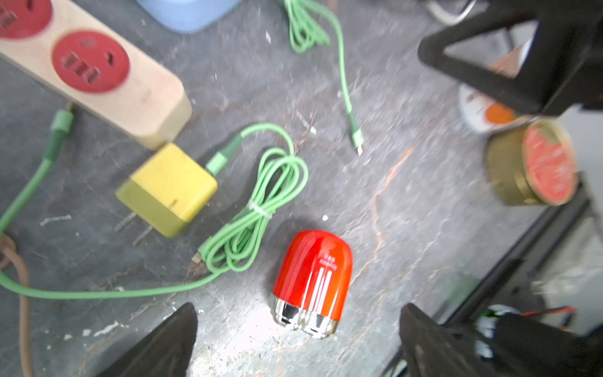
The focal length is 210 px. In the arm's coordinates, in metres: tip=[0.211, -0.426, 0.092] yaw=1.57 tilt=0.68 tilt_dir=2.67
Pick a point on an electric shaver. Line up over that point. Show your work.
Electric shaver: pixel (312, 280)
Where the gripper would land: (263, 269)
Gap right in the image: about 0.029 m
Gap up in the image: about -0.003 m
Image right, in the arm's axes = (cos(yaw), sin(yaw)) = (cos(1.57), sin(1.57)) = (0.001, 1.000)
Image up, in the arm's axes = (-sin(yaw), cos(yaw)) = (-1.000, 0.001)
Move = gap right * image right + gap up * image up = 0.029 * (0.001, 1.000) + (-0.003) * (-1.000, 0.001) = (0.003, 0.029) m
Goal = tip + move = (0.211, -0.426) + (0.003, 0.029) = (0.214, -0.397) m
Distance to move = sqrt(0.003^2 + 0.029^2) = 0.029 m
Already lined up (within 0.02 m)? 0.029 >= 0.02, so no
